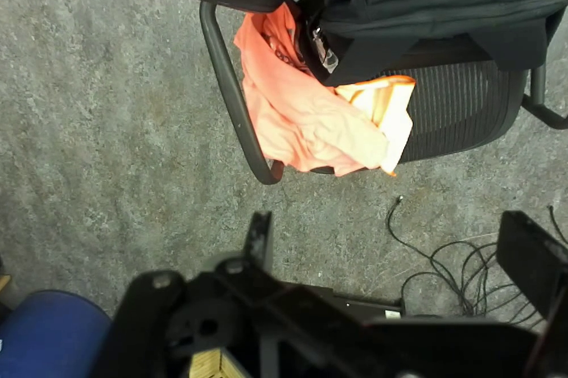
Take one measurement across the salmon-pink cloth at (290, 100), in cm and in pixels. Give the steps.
Actual size ≈ 39.4 cm
Edges: (238, 30), (345, 173)
Size in pixels = √((345 − 238)² + (173 − 30)²) = 179 px
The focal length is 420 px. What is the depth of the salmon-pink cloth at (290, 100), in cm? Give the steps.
Distance from the camera = focal length × actual size ÷ size in pixels = 420 × 39.4 ÷ 179 = 92.4 cm
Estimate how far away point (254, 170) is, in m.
0.76
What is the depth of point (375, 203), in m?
1.63
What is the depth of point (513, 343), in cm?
8.8
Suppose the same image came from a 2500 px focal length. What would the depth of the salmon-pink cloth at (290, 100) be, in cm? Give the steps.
Distance from the camera = focal length × actual size ÷ size in pixels = 2500 × 39.4 ÷ 179 = 550.3 cm
